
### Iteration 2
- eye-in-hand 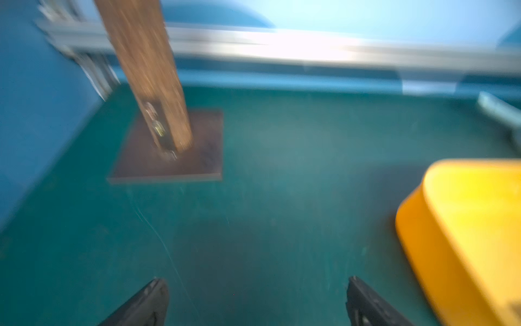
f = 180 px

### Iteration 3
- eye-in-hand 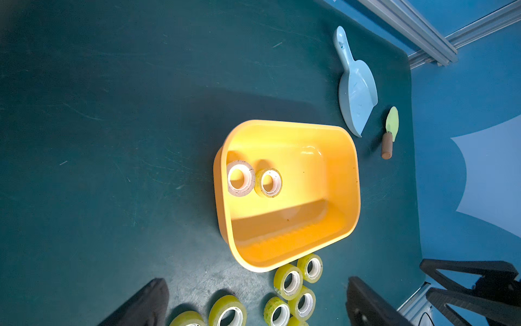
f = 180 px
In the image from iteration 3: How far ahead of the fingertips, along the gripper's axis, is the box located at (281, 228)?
Approximately 17 cm.

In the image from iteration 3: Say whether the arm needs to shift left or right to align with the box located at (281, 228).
Right.

